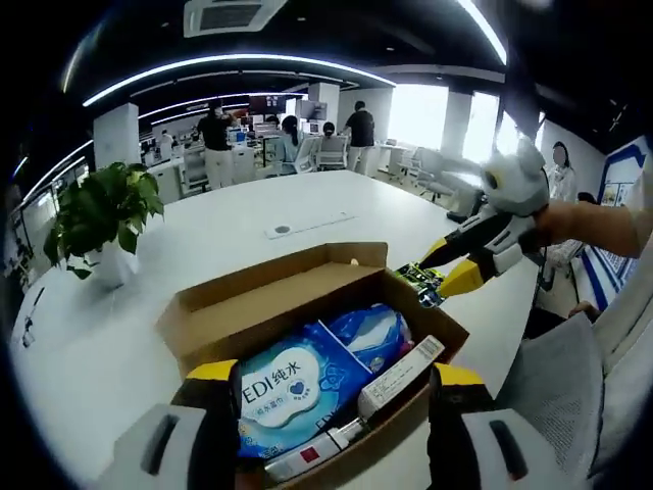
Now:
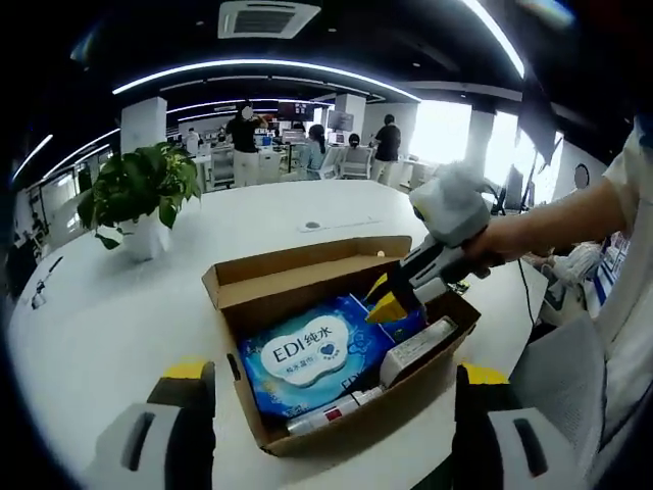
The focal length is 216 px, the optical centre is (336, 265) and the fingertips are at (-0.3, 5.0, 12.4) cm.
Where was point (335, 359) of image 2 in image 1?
[306, 399]
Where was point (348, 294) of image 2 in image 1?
[316, 321]
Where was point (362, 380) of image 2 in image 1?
[338, 417]
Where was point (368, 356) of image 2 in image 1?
[342, 393]
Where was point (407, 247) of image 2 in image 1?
[383, 254]
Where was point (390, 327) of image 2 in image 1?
[365, 356]
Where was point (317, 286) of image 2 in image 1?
[283, 316]
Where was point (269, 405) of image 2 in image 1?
[245, 448]
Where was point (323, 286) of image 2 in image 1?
[289, 315]
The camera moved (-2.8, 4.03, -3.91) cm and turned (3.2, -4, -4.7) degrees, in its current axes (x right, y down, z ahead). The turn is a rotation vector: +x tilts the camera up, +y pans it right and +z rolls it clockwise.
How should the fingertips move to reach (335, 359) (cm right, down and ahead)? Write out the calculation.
Same point in image 1: (306, 399)
Lens distortion: too large to triangulate
Depth by eye: about 22.2 cm
Right of the camera: about -0.2 cm
Down from the camera: about 10.3 cm
Offset = (right, down, depth) - fingertips = (-0.2, 10.3, 22.2) - (-0.3, 5.0, 12.4) = (0.1, 5.3, 9.8) cm
Would closing now pinch that exact spot? no
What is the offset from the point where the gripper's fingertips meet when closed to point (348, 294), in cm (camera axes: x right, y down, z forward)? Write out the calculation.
Same point in image 1: (316, 321)
Lens distortion: small
Corrected for the turn = (316, 321) rotated by (-3.2, 4, 4.7) degrees = (326, 333)
Parallax in y = 333 - 294 = 39 px
Pixels from centre = 333 - 265 = 68 px
Depth = (focal length * move down - pixels from centre * move ahead) / parallax = (216 * 4.03 - 68 * (-3.91)) / 39 = (870.48 - (-265.88)) / 39 = 1136.36 / 39 = 29.1 cm
Right of the camera = (x - centre x) * depth / focal length = (348 - 336) * 29.1 / 216 = 1.6 cm
Down from the camera = (y - centre y) * depth / focal length = (294 - 265) * 29.1 / 216 = 3.9 cm
Offset = (right, down, depth) - fingertips = (1.6, 3.9, 29.1) - (-0.3, 5.0, 12.4) = (1.9, -1.1, 16.7) cm
Would closing now pinch that exact spot? no
